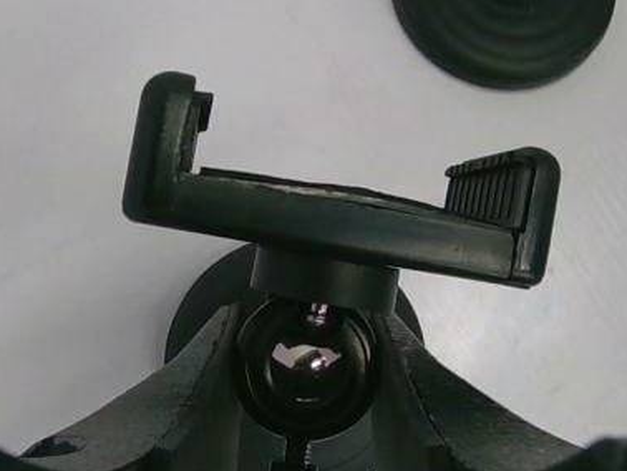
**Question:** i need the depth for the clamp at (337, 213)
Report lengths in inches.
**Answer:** ~4.3 inches

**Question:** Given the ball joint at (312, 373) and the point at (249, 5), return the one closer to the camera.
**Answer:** the ball joint at (312, 373)

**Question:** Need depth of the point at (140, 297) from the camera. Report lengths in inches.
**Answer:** ~11.4 inches

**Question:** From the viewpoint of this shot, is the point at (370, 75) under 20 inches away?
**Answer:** yes

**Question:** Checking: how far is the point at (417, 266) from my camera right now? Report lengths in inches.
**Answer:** ~4.4 inches

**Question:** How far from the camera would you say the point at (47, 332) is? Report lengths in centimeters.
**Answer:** ~28.5 centimeters

